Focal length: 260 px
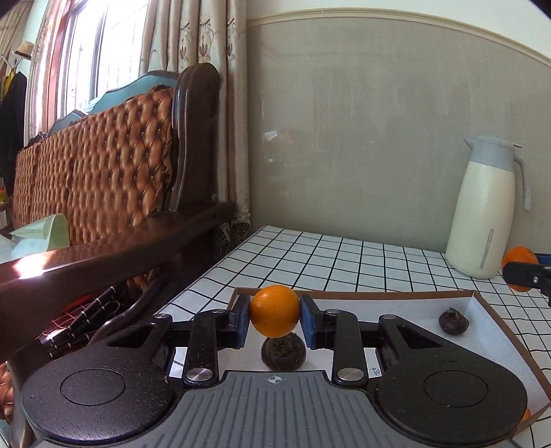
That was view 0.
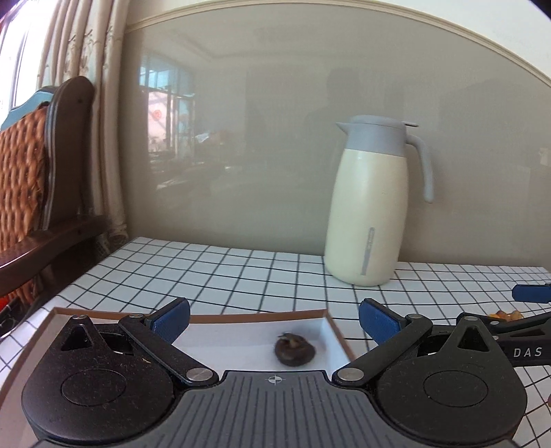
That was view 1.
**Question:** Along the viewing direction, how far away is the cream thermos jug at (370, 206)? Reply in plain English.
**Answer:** 36.7 cm or so.

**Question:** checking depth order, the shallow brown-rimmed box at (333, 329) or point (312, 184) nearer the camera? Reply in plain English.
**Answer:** Pretty sure it's the shallow brown-rimmed box at (333, 329).

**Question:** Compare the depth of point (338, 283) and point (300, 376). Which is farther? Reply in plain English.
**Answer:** Point (338, 283) is further.

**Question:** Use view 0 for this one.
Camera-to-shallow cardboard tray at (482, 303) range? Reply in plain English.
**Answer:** 25.7 cm from the camera.

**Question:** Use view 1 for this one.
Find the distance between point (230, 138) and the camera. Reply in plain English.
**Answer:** About 49.6 cm from the camera.

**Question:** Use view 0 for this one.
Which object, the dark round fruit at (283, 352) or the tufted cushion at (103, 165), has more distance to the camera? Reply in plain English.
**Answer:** The tufted cushion sits farther back.

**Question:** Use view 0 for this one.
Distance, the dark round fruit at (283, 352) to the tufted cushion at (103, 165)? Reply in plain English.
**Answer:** Best guess: 64.2 cm.

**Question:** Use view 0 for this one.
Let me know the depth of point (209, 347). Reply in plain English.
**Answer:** Maybe 7.6 cm.

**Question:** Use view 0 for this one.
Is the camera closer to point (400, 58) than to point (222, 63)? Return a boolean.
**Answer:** true

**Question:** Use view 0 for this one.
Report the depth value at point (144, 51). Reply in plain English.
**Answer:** The depth is 53.7 cm.

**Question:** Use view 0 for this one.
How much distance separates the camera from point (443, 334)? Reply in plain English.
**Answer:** Around 26.4 cm.

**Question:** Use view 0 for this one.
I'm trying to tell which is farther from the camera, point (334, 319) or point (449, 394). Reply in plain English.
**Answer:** Farther: point (334, 319)

